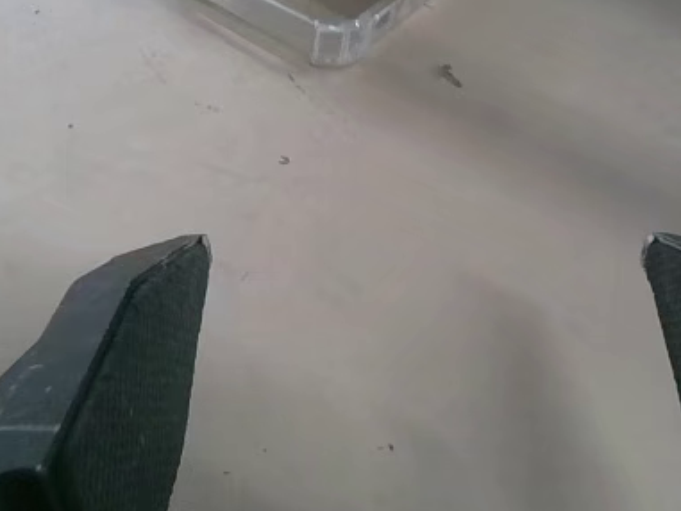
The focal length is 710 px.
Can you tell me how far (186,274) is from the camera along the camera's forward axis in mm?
96

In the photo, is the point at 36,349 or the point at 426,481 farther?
the point at 426,481

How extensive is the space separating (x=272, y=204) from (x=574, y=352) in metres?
0.062

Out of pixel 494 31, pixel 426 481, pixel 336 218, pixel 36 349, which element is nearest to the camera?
pixel 36 349

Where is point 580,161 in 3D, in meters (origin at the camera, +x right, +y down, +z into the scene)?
(0.054, -0.021, 0.156)

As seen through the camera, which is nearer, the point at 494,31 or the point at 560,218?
the point at 560,218

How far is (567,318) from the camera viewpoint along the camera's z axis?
0.420 feet

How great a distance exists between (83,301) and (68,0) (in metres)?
0.115

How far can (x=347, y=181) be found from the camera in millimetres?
142

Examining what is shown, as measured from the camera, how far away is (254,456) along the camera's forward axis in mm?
105

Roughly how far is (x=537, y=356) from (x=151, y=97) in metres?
0.093

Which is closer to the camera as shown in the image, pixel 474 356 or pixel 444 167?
pixel 474 356

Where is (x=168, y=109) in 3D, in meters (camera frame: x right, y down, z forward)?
(-0.035, -0.030, 0.147)

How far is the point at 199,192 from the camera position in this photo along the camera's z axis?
13.4cm

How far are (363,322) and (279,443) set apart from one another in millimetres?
26

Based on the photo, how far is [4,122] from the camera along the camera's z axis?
136 mm

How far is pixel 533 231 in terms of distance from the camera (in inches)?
5.53

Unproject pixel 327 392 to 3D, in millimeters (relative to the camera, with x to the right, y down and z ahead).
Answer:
(-2, 22, 113)

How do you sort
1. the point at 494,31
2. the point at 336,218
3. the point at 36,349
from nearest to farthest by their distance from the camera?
1. the point at 36,349
2. the point at 336,218
3. the point at 494,31

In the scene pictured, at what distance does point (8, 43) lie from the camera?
15.0cm

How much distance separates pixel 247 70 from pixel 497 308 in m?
0.078

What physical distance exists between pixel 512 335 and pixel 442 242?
0.074 ft

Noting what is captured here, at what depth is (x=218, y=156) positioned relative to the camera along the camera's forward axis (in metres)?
0.141
